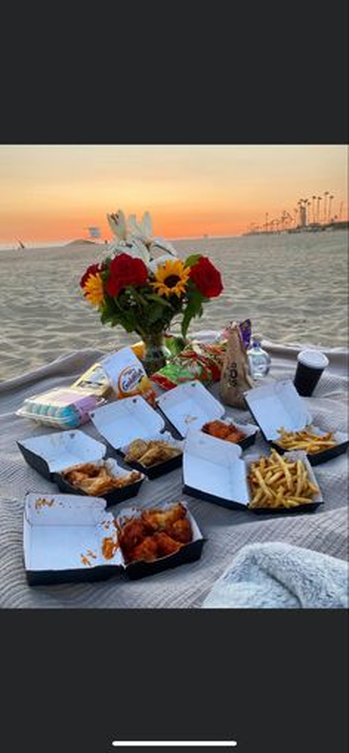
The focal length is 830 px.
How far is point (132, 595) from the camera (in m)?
1.399
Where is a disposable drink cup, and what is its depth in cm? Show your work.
Position in the image: (309, 371)
Edge pixels: (302, 394), (315, 350)
Size in pixels = √((315 - 302)² + (394 - 350)²) = 46 px
True size ≈ 11.6 cm
Distance from the camera = focal length × true size / size in pixels = 830 × 11.6 / 46 = 209.3 cm
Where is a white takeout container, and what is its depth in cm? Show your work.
Position in the image: (82, 541)
Edge pixels: (24, 533), (198, 555)
Size in pixels = √((198 - 24)² + (555 - 533)²) = 175 px
True size ≈ 31.4 cm
Distance from the camera = focal length × true size / size in pixels = 830 × 31.4 / 175 = 148.9 cm
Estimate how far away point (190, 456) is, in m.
1.725
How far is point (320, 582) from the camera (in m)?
1.225
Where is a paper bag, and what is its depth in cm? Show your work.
Position in the image: (235, 369)
Edge pixels: (234, 406), (235, 322)
Size in pixels = √((235 - 234)² + (406 - 322)²) = 84 px
True size ≈ 20.4 cm
Distance from the camera = focal length × true size / size in pixels = 830 × 20.4 / 84 = 201.6 cm
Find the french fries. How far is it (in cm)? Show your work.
Position in the image: (280, 483)
Edge pixels: (247, 477), (318, 489)
Size in pixels = √((318 - 247)² + (489 - 477)²) = 72 px
True size ≈ 13.8 cm
Distance from the camera = focal length × true size / size in pixels = 830 × 13.8 / 72 = 159.1 cm
